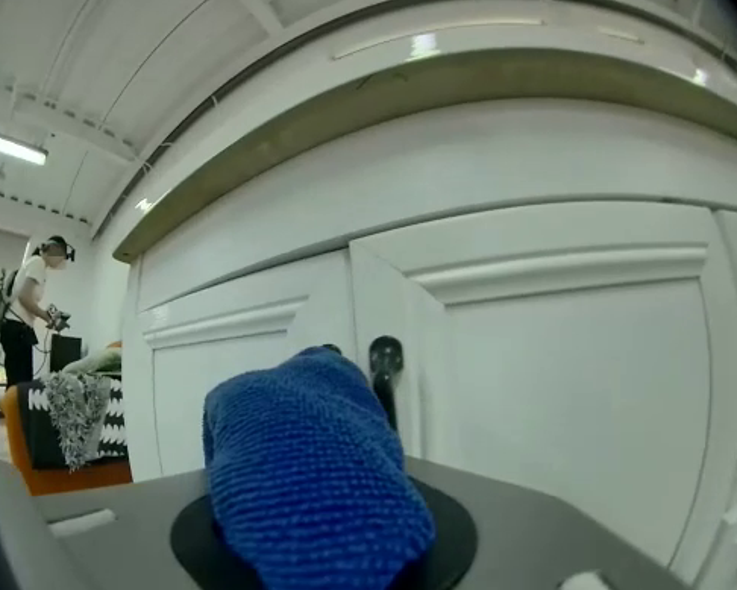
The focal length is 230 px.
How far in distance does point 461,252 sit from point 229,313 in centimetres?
16.6

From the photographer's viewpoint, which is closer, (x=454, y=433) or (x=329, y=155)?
(x=454, y=433)

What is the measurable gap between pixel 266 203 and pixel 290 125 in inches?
2.54

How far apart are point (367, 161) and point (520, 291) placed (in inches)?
5.01

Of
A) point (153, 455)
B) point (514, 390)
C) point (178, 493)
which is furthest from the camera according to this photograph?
point (153, 455)

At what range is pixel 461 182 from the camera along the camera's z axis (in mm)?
134

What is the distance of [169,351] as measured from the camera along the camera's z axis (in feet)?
0.581

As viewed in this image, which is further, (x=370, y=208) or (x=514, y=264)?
(x=370, y=208)

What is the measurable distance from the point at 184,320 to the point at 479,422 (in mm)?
245

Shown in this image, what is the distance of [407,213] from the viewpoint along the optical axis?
0.453ft

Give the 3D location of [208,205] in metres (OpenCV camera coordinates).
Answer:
(-0.161, -0.099, 0.200)

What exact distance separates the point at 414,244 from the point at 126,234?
0.333 m

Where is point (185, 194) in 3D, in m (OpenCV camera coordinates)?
(-0.174, -0.106, 0.178)

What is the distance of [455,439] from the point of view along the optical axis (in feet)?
0.336

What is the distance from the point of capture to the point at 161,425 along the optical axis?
15.7 centimetres

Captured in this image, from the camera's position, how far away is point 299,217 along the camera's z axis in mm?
160

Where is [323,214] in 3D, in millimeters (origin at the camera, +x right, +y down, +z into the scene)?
(-30, -56, 154)

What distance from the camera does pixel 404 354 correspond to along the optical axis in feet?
0.388

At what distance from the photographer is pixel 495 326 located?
11.3 cm

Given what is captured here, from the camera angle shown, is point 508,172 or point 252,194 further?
point 252,194

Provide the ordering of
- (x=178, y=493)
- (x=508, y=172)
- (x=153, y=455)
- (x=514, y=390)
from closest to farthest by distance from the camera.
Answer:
(x=178, y=493) < (x=514, y=390) < (x=508, y=172) < (x=153, y=455)

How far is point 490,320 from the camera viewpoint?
11.4cm

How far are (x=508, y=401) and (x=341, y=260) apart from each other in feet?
0.402
